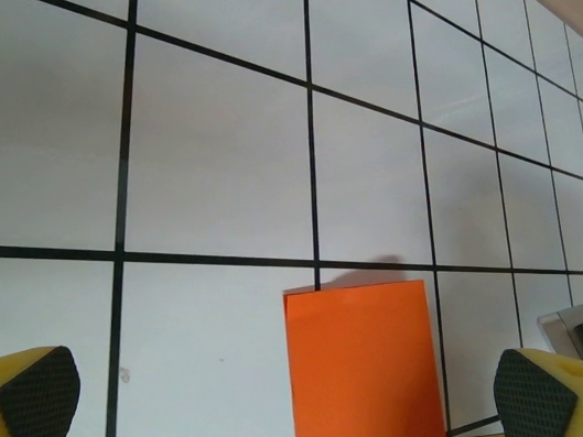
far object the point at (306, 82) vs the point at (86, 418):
The point at (306, 82)
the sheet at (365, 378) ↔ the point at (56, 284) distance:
0.15 meters
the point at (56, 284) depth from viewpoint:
0.15 meters
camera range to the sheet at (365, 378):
0.23 meters
